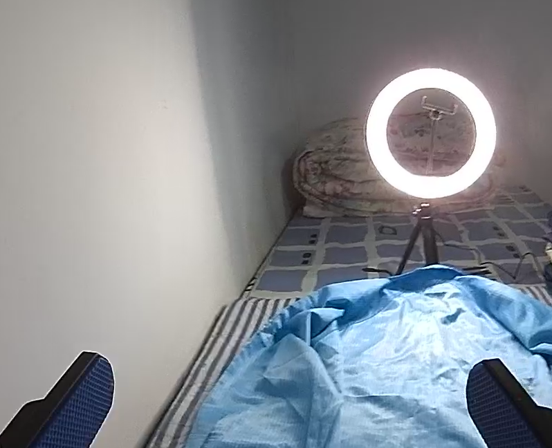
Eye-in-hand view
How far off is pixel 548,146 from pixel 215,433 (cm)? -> Approx. 193.6 centimetres
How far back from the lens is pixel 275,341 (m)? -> Approx. 0.735 metres
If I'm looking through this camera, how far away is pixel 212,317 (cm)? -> Approx. 85.6 centimetres
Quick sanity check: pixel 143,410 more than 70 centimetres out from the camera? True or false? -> False
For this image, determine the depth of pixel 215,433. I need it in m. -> Approx. 0.539 metres
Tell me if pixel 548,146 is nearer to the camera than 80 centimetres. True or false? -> False
